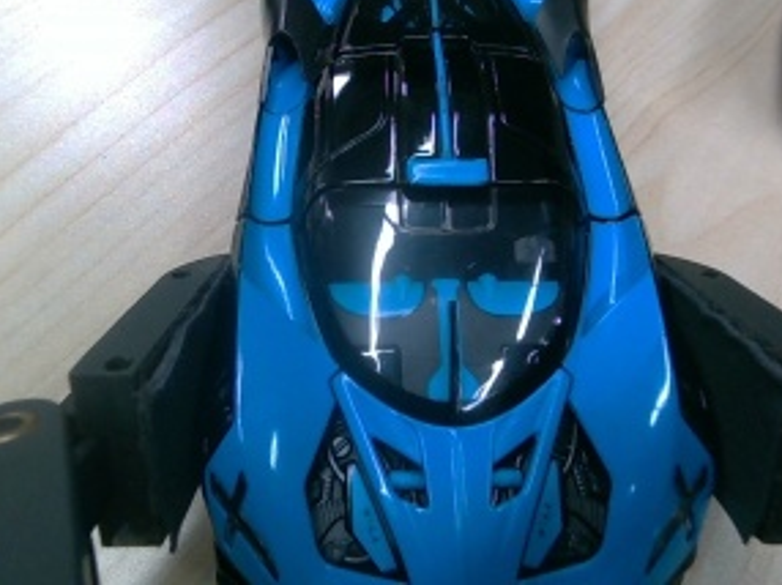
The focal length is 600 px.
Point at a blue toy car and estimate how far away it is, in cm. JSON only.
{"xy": [457, 444], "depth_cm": 6.8}
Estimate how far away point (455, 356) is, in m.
0.072
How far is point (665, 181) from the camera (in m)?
0.129
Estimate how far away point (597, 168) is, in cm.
8.5
